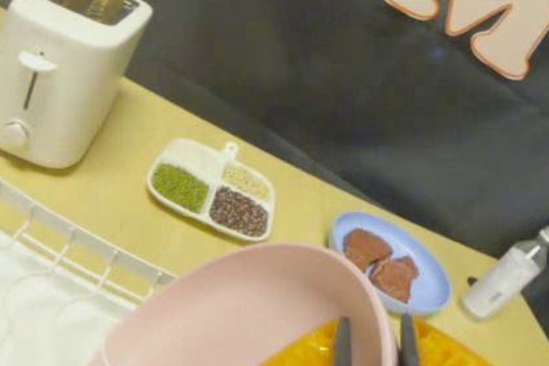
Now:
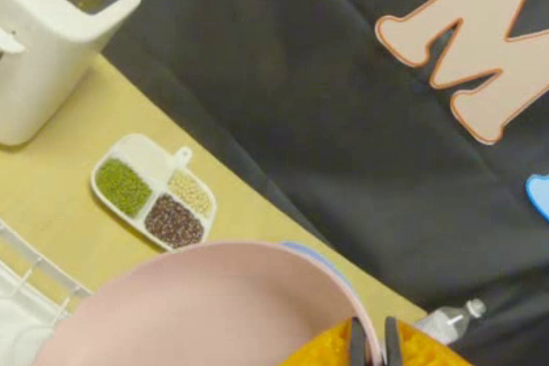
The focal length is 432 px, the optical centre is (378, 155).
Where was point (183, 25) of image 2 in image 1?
[194, 31]
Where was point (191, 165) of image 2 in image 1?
[239, 157]
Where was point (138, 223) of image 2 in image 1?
[204, 216]
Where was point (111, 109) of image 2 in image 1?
[148, 123]
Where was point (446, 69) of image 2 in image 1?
[458, 15]
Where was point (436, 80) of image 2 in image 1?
[451, 28]
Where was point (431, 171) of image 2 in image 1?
[472, 118]
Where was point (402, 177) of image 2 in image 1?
[446, 128]
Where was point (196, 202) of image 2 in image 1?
[254, 189]
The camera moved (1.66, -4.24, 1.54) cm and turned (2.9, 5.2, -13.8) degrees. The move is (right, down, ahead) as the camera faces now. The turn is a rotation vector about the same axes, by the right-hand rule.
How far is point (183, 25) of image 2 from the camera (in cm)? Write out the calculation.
Same point in image 1: (194, 31)
Lens distortion: too large to triangulate
Depth ≈ 68.7 cm
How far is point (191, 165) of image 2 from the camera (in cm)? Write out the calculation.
Same point in image 1: (239, 157)
Lens distortion: too large to triangulate
Depth ≈ 61.6 cm
